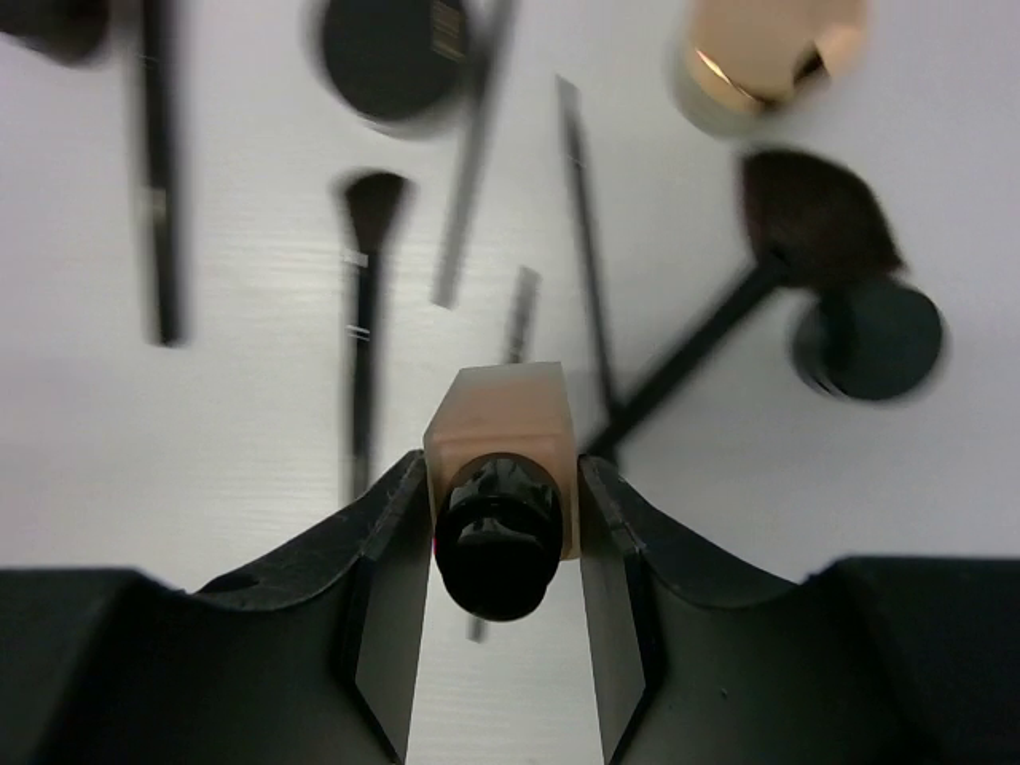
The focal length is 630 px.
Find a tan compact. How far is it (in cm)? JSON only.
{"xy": [753, 54], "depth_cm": 20.4}
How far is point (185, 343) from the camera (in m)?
0.270
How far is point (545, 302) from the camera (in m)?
0.259
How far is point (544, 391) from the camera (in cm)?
15.6
